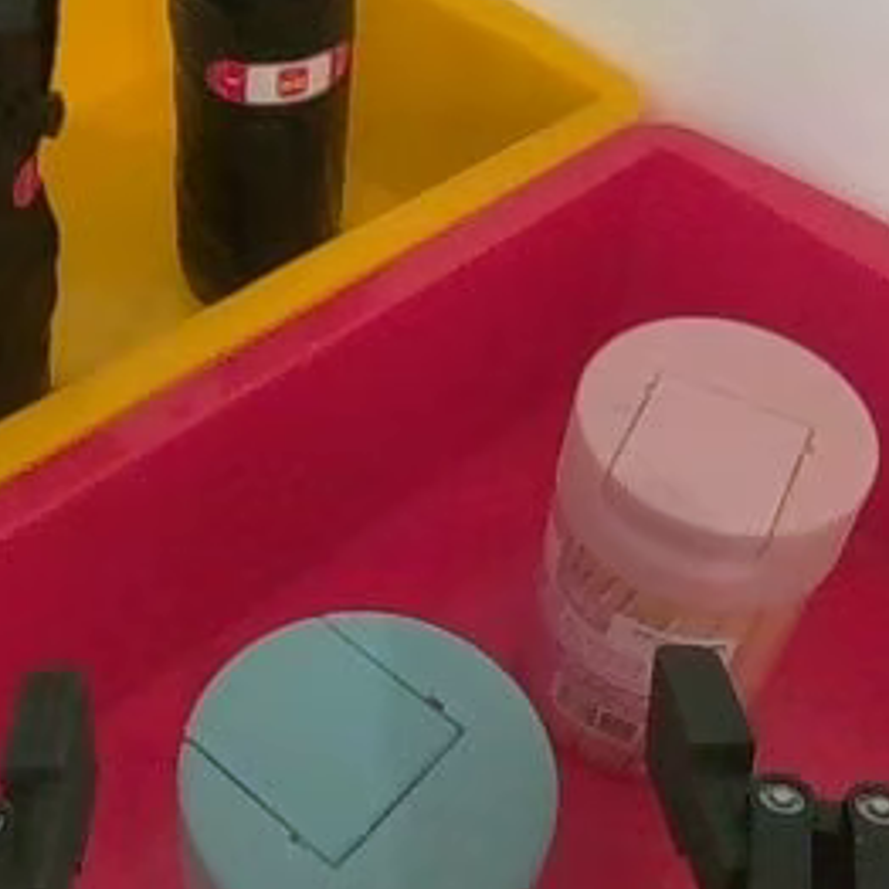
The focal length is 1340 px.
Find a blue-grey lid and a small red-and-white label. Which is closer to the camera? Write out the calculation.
Blue-grey lid: pixel (368, 792), depth ~ 16.6 cm
Small red-and-white label: pixel (239, 79), depth ~ 29.0 cm
Comparison: 16.6 < 29.0
Answer: blue-grey lid
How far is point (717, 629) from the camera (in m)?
0.219
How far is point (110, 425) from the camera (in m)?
0.230
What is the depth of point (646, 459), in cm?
21.0
